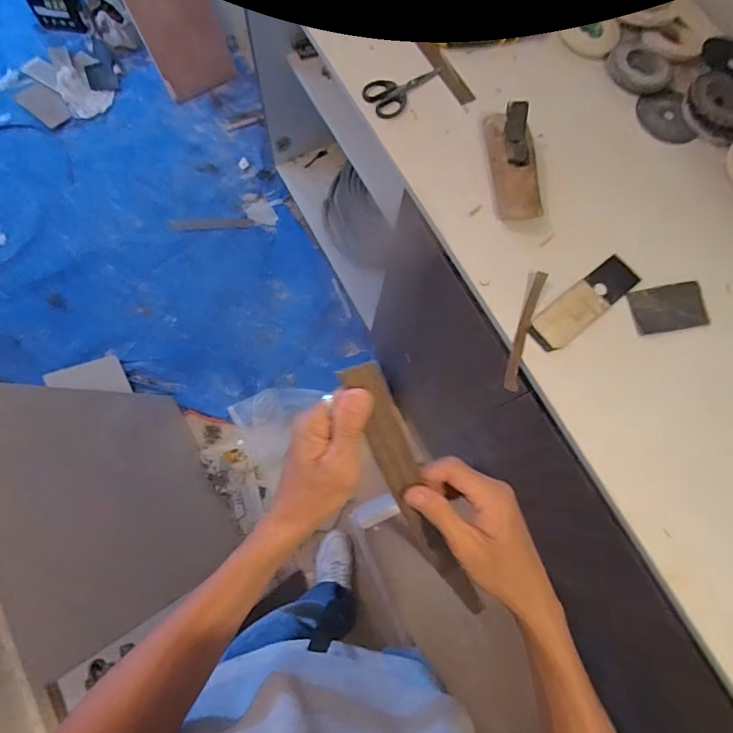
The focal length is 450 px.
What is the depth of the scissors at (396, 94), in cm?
67.2
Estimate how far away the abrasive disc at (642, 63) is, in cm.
70.7
